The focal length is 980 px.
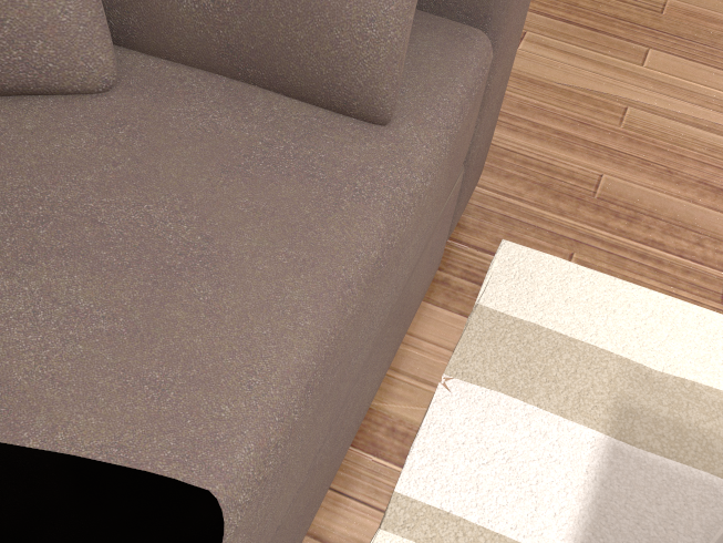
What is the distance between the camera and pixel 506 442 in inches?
62.5

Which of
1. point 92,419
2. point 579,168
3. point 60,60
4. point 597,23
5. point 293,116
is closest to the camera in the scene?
point 92,419

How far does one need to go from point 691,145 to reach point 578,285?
550 millimetres

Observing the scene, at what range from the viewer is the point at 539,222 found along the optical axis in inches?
77.0

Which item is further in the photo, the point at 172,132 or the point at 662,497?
the point at 662,497

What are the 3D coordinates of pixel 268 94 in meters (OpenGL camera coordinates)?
(-0.12, 0.22, -1.21)

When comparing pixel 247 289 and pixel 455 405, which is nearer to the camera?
pixel 247 289

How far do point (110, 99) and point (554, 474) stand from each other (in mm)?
893

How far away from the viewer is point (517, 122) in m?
2.16

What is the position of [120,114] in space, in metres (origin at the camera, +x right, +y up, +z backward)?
(-0.28, 0.18, -1.14)

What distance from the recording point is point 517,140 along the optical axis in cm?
212

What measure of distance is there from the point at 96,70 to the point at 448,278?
87cm

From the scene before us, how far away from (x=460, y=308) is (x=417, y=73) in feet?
1.90

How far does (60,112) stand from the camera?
112 cm

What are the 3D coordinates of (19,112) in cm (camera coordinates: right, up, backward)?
(-39, 18, -112)

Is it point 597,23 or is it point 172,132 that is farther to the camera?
point 597,23

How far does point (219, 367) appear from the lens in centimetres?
94

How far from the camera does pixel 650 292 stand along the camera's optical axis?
6.07 ft

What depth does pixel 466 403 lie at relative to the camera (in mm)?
1632

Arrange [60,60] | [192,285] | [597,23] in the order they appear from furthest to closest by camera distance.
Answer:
1. [597,23]
2. [60,60]
3. [192,285]

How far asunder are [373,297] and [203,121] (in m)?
0.29

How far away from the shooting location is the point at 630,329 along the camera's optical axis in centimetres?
178

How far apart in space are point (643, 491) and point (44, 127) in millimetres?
1047
